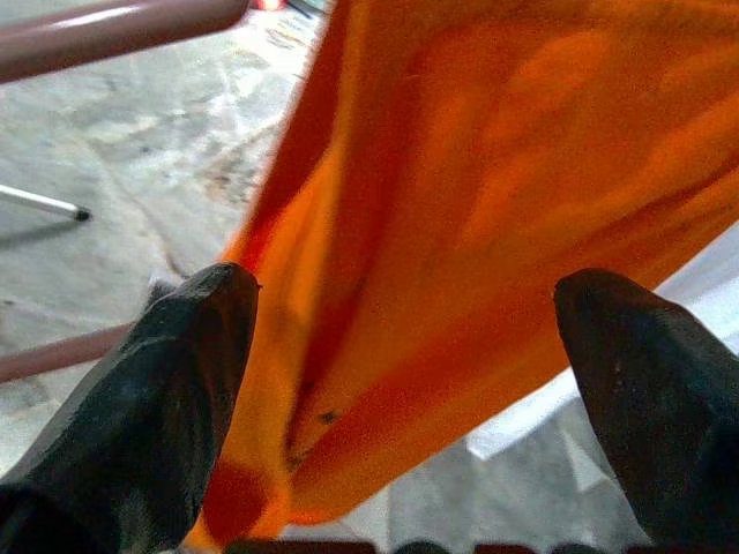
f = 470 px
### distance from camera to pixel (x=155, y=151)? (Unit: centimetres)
106.7 centimetres

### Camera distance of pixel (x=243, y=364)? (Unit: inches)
3.7 inches

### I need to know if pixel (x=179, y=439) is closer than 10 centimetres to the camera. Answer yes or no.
yes

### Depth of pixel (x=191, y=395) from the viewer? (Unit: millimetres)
67 millimetres

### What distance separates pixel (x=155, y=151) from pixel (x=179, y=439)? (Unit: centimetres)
114.5 centimetres

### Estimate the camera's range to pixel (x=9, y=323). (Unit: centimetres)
74.7 centimetres

